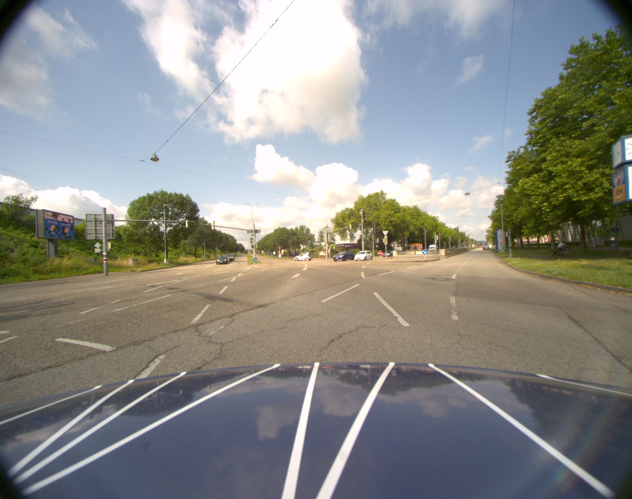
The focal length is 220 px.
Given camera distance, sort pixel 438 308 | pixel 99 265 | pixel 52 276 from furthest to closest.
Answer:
1. pixel 99 265
2. pixel 52 276
3. pixel 438 308

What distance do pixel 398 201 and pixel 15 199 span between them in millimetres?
59581

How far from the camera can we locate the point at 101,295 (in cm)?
939

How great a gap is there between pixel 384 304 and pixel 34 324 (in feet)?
29.2

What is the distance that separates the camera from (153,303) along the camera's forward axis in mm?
7046

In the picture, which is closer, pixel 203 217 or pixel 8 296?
pixel 8 296

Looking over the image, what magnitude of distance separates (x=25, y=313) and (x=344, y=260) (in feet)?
97.2

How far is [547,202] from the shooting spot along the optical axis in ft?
59.5

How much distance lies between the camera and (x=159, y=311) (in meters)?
6.05

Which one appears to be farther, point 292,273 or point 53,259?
point 53,259

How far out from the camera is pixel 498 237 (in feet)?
202

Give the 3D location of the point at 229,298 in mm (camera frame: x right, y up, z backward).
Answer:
(-2932, -1542, -7411)

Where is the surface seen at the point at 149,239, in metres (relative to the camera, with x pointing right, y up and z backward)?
(-26.19, 1.97, -34.59)

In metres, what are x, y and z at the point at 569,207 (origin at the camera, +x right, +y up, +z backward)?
(17.49, 3.09, -15.38)

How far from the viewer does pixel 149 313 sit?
5941 mm

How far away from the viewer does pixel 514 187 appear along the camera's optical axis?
38136 millimetres

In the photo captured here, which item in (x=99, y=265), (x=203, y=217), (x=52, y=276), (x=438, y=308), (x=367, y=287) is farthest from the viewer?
(x=203, y=217)

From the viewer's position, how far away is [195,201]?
132 ft

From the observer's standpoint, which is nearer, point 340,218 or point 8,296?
point 8,296

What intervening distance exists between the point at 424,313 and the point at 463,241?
5981 centimetres

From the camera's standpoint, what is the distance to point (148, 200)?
35.1 meters

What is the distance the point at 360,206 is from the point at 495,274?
4252cm

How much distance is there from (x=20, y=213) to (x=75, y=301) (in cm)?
3137
